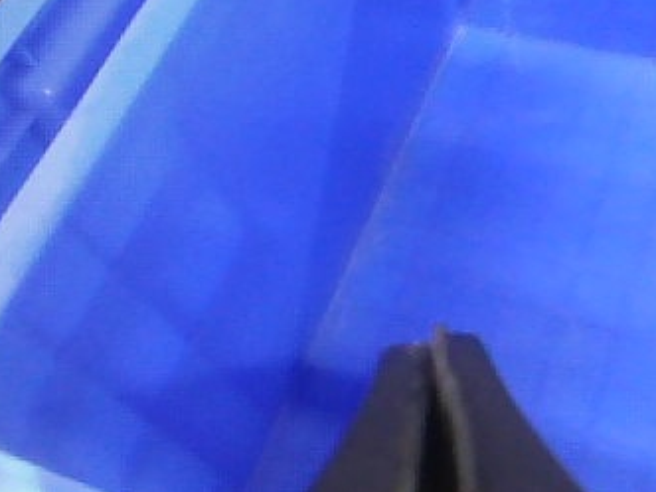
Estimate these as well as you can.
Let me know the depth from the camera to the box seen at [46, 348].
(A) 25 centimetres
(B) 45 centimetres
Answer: A
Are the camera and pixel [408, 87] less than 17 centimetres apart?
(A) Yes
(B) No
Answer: B
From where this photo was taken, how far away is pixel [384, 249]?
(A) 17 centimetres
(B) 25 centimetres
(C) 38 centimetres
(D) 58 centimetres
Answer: C
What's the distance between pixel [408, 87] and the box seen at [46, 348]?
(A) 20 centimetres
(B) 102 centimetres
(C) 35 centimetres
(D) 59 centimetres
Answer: A
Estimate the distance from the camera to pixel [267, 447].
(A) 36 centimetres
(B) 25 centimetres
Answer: A
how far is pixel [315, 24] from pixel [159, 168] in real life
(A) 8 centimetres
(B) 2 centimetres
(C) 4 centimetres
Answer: A
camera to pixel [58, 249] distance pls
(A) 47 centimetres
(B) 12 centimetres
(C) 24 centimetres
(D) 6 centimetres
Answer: C
